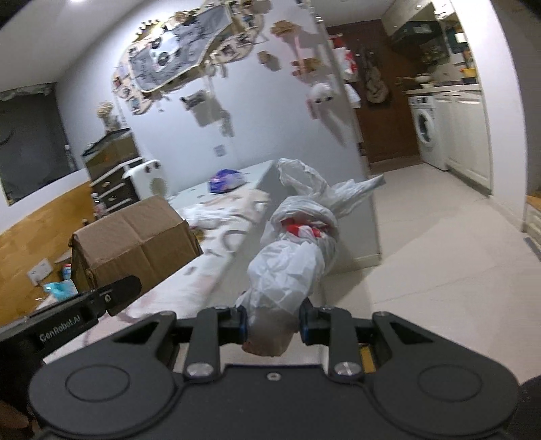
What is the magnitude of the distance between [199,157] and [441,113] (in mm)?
2209

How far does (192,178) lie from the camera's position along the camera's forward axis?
1335mm

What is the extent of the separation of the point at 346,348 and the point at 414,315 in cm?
116.5

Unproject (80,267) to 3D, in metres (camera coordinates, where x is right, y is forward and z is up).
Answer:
(-0.171, 0.170, -0.028)

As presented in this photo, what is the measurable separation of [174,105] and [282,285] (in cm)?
137.0

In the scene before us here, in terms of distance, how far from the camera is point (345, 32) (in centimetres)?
233.5

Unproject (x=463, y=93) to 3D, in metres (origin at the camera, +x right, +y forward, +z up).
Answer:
(1.459, 1.320, 1.100)

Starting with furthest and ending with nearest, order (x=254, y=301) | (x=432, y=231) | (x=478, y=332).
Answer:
(x=432, y=231), (x=478, y=332), (x=254, y=301)

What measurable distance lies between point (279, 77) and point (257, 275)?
1.184 meters

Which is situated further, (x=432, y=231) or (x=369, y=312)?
(x=432, y=231)

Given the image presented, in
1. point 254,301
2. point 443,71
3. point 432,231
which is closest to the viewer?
point 254,301

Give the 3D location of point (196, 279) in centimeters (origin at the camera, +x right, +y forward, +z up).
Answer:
(-12.3, 37.3, -6.8)

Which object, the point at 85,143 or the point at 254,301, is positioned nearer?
the point at 254,301

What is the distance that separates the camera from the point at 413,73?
2.410 metres

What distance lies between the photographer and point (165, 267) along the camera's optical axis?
8.42 inches

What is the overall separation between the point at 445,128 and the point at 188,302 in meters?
2.596

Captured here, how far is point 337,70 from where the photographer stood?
0.977 metres

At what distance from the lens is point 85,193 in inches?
53.36

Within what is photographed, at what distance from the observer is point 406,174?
250.9 centimetres

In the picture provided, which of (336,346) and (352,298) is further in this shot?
(352,298)

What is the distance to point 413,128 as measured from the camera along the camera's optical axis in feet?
9.016

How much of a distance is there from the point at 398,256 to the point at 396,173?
1.598m

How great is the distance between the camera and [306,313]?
0.342ft
